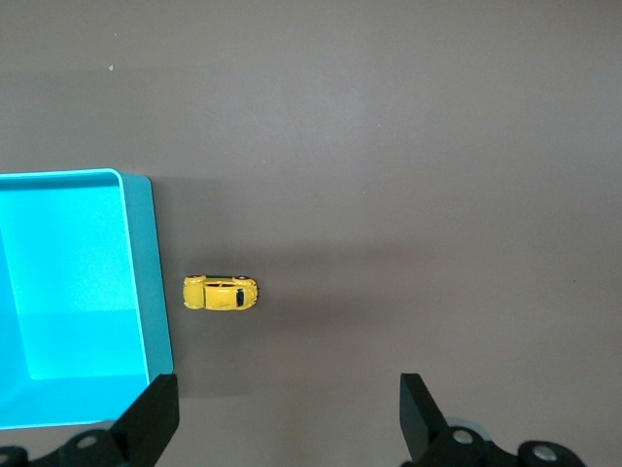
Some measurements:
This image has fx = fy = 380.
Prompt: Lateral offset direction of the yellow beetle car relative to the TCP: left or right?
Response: left

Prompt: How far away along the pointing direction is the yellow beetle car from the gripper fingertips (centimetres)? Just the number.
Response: 35.7

